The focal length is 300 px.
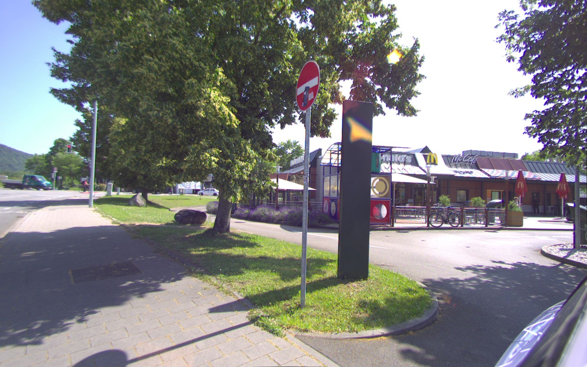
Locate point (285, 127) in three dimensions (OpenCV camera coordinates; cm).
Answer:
(-15, -160, 962)

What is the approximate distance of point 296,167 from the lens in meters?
30.4

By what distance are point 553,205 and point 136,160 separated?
38.9 m

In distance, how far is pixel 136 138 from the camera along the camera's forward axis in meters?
4.72

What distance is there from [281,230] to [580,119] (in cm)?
1013

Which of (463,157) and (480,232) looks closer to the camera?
(480,232)

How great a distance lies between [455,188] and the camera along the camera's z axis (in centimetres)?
2819

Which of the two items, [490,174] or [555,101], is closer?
[555,101]

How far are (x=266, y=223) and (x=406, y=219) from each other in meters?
8.82

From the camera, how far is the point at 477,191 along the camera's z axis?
1127 inches

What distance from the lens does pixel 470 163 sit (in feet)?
91.9

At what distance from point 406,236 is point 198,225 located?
7.96m

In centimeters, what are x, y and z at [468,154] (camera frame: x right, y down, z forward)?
(1627, -225, 2758)

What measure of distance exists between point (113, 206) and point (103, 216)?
255 inches

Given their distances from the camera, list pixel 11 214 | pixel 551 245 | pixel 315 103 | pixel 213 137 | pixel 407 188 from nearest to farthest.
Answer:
pixel 315 103 < pixel 213 137 < pixel 551 245 < pixel 11 214 < pixel 407 188

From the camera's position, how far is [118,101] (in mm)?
4865

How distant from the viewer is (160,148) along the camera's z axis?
4.74 metres

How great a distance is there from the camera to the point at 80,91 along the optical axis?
7.30 metres

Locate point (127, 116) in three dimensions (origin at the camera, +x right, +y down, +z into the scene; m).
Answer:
(-2.65, -0.99, 4.98)

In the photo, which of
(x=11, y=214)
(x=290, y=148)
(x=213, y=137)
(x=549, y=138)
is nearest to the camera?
(x=213, y=137)

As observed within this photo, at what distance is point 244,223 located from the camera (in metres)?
15.5

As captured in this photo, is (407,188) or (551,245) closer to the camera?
(551,245)

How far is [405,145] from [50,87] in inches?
564
